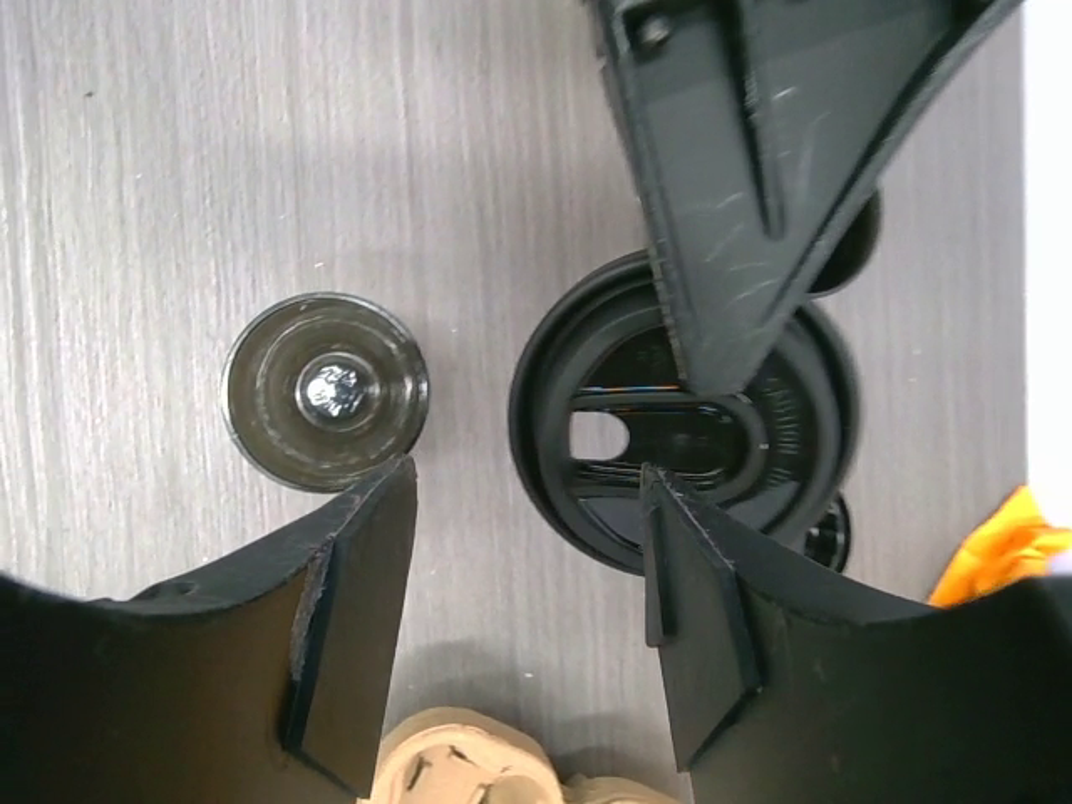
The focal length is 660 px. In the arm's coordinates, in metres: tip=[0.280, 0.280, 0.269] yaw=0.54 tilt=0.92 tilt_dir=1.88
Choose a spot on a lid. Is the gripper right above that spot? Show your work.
Lid: pixel (789, 436)
Spot straight below the gripper: (413, 436)
Gap right in the image ≈ 0.063 m
Gap up in the image ≈ 0.010 m
Image right, in the arm's axes = (cos(yaw), sin(yaw)) = (cos(0.54), sin(0.54)) = (0.858, 0.514)
Image up, in the arm's axes = (-sin(yaw), cos(yaw)) = (-0.514, 0.858)
Move = gap right × image right + gap up × image up = 0.063 × (0.858, 0.514) + 0.010 × (-0.514, 0.858) = (0.049, 0.041) m
Target = tip + move = (0.280, 0.280) + (0.049, 0.041) = (0.329, 0.321) m
Distance to move = √(0.049² + 0.041²) = 0.064 m
Lined up (within 0.02 m)? 0.064 ≥ 0.02, so no
